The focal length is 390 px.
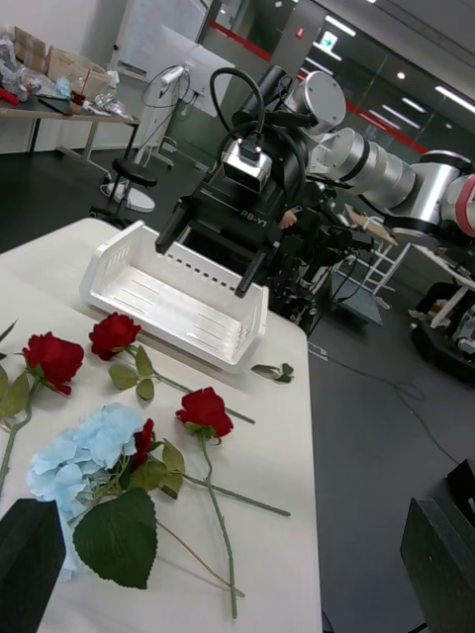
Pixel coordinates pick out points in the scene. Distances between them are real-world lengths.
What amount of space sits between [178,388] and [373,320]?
3.270 meters

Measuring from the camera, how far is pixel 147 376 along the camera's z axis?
27.05 inches

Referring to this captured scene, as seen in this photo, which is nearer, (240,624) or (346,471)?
(240,624)

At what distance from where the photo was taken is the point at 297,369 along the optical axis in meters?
0.979

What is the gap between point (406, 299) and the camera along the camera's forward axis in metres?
4.839

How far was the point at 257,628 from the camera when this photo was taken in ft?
1.456

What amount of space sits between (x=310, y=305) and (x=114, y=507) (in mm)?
954

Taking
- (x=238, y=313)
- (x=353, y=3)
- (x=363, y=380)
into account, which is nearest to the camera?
(x=238, y=313)

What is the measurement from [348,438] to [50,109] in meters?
2.447

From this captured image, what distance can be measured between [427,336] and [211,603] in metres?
3.975

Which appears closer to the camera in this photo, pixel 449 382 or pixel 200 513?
pixel 200 513

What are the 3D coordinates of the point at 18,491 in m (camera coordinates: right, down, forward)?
(-0.249, 0.201, 0.441)

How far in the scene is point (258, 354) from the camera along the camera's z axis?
948 mm

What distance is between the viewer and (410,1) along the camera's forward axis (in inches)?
160.75

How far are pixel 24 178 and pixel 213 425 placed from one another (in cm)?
296.6

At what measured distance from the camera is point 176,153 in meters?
4.987

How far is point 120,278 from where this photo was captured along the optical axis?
0.912m

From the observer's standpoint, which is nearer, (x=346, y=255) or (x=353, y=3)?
(x=346, y=255)

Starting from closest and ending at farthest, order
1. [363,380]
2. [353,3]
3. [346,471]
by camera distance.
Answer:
[346,471], [363,380], [353,3]

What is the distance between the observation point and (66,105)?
2296 millimetres

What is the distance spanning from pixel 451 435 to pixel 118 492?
299.5 centimetres

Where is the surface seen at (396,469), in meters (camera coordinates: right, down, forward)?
(0.903, 0.857, 2.162)

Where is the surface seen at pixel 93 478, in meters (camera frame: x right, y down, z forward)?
(-0.154, 0.176, 0.419)
